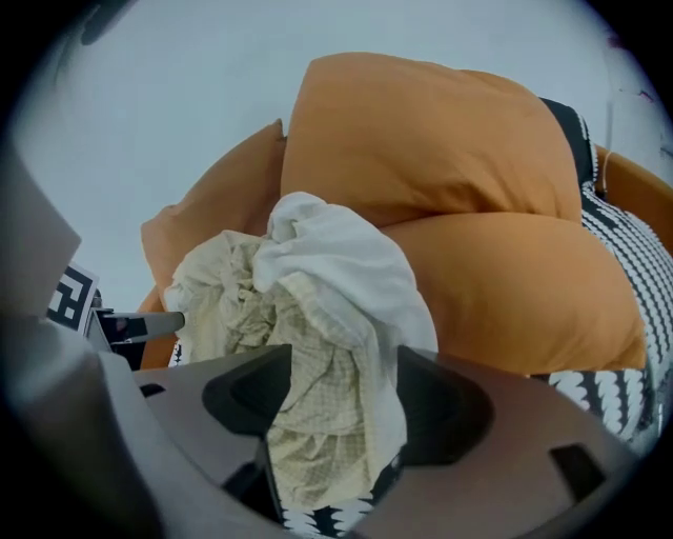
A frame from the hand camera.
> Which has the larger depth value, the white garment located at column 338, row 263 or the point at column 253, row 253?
point at column 253, row 253
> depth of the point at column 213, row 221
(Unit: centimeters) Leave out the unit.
24.7
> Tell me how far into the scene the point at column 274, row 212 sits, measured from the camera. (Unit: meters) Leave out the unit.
0.161
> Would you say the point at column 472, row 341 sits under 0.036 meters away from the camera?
no
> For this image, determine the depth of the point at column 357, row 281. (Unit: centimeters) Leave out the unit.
9.6
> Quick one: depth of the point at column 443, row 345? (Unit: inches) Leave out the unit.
3.6
